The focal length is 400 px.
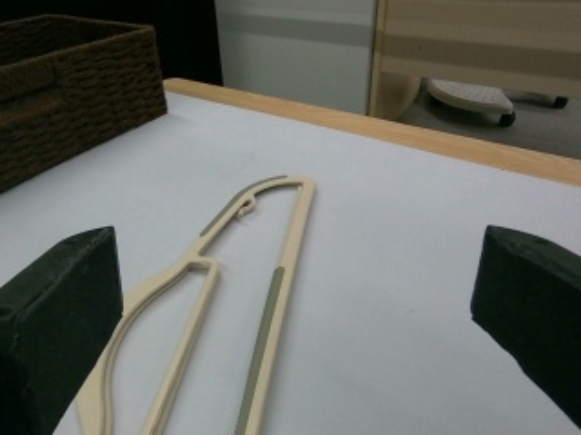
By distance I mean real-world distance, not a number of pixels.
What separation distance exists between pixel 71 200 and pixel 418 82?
1883 millimetres

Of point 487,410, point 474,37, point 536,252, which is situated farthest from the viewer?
point 474,37

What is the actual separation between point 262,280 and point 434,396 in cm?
13.8

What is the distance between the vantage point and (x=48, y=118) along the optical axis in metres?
0.426

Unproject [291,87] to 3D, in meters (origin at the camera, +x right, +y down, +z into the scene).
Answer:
(0.000, -0.555, 1.692)

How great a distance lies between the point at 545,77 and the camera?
125.4 cm

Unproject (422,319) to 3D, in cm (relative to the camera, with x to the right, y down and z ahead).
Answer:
(8.8, 6.9, 27.2)

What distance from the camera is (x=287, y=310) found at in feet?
0.922

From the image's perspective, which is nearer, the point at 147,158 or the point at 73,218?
the point at 73,218

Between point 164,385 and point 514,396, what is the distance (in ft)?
0.659

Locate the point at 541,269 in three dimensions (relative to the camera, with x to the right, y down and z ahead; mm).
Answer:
(48, 10, 80)

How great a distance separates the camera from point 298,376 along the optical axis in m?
0.241

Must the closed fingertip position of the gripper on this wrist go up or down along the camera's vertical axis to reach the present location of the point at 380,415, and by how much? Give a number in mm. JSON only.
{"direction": "down", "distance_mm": 103}

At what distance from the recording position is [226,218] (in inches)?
13.96

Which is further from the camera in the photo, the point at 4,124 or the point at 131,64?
the point at 131,64

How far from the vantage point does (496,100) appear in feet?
5.696

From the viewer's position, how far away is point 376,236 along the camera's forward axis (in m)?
0.339

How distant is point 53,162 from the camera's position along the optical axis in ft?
1.467

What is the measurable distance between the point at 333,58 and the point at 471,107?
0.672 metres

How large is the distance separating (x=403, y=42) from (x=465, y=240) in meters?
1.278

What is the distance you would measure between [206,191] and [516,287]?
346 mm

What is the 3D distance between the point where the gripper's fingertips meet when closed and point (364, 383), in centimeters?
16.0

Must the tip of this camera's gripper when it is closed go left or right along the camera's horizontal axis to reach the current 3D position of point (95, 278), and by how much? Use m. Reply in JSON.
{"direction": "left", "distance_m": 0.040}

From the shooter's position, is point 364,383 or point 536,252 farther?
point 364,383

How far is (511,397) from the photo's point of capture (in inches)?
9.01

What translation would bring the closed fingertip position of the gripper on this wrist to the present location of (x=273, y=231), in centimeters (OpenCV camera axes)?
(-1.6, 0.6, 23.6)

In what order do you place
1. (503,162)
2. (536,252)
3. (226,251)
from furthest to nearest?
(503,162), (226,251), (536,252)
